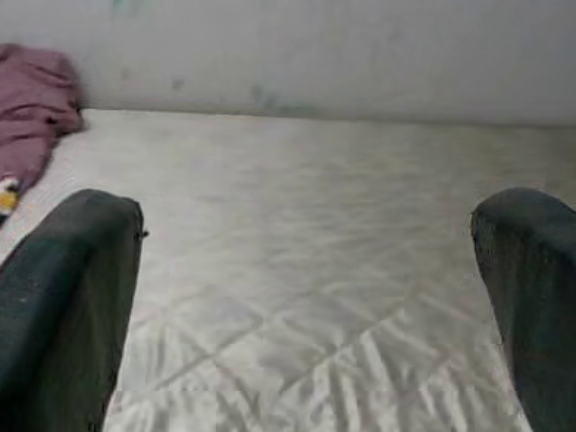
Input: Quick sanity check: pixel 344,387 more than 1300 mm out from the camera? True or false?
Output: False.
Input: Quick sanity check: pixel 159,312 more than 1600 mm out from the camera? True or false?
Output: False.
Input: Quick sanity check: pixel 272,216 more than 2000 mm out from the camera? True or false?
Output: False.
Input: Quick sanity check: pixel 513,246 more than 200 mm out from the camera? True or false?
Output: False.
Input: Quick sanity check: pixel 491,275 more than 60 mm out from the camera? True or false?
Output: True.
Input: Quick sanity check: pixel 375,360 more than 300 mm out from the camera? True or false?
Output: True.
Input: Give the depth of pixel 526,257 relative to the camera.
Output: 88 mm from the camera.
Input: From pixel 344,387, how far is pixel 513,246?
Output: 618 mm or so.
